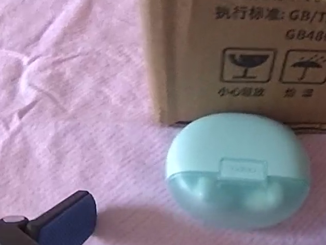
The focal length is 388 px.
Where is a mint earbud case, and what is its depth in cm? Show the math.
Position in the image: (237, 173)
Opposite edges: (166, 171), (308, 171)
Size in the image = 308 - 166 = 142 px
Real size ~ 5.7 cm
Distance from the camera = focal length * real size / size in the image = 388 * 5.7 / 142 = 15.6 cm
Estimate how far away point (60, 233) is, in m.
0.109
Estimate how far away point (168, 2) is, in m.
0.123
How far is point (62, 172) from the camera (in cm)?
16.1
